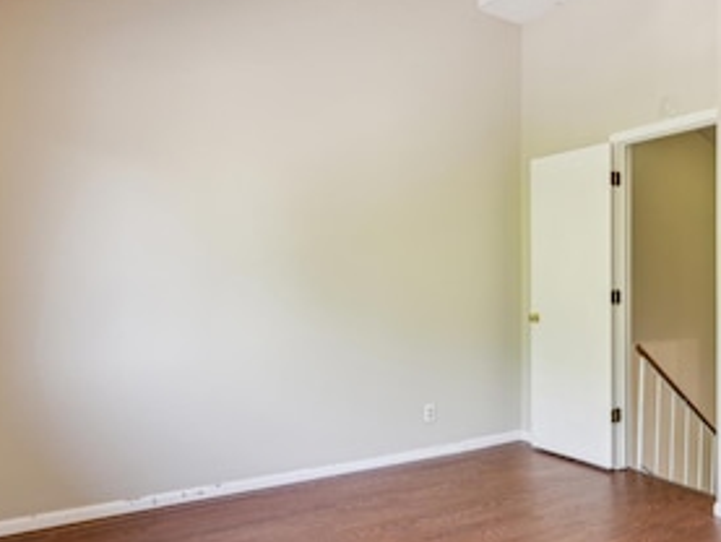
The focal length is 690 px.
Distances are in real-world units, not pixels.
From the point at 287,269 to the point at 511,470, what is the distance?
5.83 feet

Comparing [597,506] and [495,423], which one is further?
[495,423]

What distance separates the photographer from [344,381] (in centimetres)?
433

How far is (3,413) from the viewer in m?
3.78

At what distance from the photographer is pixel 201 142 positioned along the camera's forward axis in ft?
13.4

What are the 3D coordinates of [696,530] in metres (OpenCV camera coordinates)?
(1.54, 1.20, 2.89)

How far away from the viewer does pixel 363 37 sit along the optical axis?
4409mm

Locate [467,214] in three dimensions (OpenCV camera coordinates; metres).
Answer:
(0.75, -0.38, 4.66)

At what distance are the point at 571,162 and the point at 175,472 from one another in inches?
113

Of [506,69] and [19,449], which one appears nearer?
[19,449]

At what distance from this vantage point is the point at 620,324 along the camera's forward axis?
3965 millimetres

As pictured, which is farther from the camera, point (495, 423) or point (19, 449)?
point (495, 423)

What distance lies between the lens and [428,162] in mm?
4571

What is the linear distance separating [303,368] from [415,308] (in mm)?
784

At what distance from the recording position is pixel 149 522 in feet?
12.4

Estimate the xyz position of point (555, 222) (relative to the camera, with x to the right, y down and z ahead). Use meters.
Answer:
(1.28, -0.32, 4.37)

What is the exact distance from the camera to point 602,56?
407 centimetres

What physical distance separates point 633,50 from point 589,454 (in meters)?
2.45

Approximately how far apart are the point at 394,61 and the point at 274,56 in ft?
2.41

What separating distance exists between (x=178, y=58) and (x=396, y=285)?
5.61 feet

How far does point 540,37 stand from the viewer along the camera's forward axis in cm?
467
